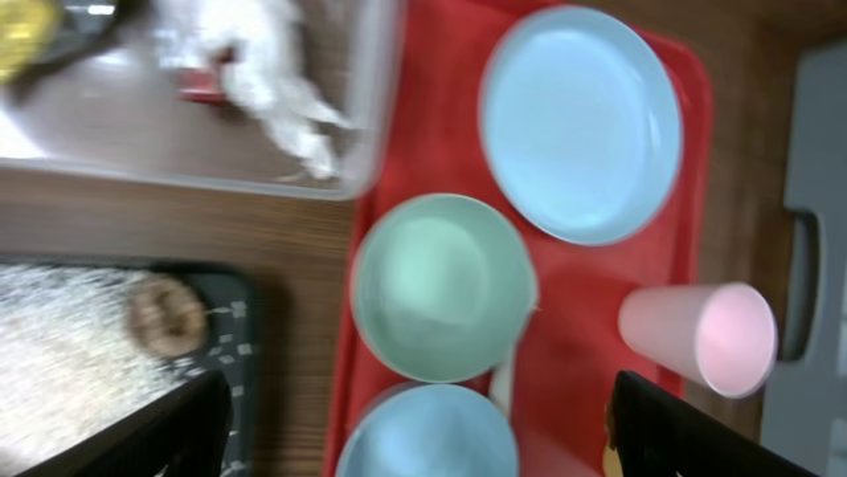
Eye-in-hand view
1. Shifting the gripper to the camera's left: is that moving closer to the pink cup?
no
2. To fix the centring error on the pink cup, should the camera be rotated right or left?
right
